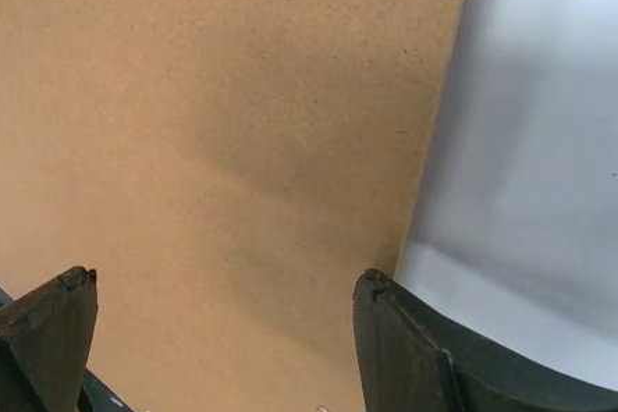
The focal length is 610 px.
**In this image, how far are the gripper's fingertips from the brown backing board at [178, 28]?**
around 8 cm

